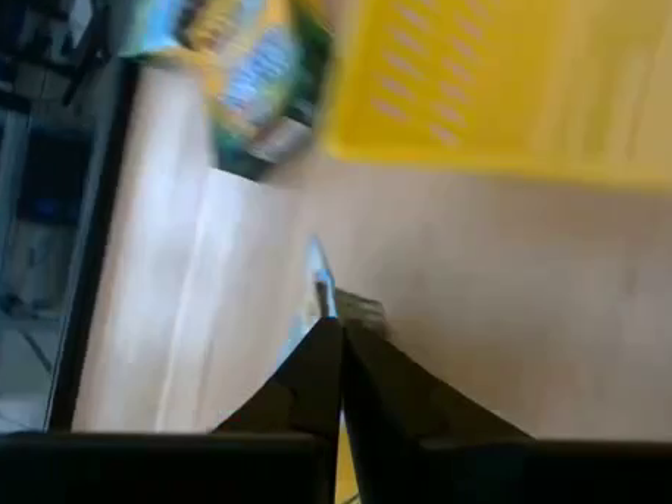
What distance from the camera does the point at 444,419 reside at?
0.207ft

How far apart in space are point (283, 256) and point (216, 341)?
0.069 metres

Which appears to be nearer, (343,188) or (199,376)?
(343,188)

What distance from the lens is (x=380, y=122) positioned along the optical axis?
0.469 feet

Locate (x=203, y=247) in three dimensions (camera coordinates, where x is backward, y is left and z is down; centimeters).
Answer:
(-28.5, 8.1, -0.3)

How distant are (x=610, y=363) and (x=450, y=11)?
0.373ft

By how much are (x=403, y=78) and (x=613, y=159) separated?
63 millimetres

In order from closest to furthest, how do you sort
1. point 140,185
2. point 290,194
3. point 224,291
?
point 290,194 < point 224,291 < point 140,185

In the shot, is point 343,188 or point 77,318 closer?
point 343,188

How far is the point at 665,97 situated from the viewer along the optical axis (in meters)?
0.134

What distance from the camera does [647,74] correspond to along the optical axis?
0.450 ft

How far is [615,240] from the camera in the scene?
0.138m

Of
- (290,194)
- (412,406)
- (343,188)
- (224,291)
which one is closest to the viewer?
(412,406)

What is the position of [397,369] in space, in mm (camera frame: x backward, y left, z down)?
(-79, -10, 19)

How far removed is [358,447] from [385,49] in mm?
108

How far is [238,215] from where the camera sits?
10.39 inches

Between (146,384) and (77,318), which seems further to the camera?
(77,318)

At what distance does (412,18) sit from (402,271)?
0.087m

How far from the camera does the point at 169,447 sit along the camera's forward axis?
0.034 meters

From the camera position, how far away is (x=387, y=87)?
0.465ft

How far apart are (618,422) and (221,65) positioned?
0.231 meters

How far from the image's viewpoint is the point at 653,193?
5.26 inches

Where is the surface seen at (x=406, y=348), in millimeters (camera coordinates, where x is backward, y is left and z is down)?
(-178, -25, 36)
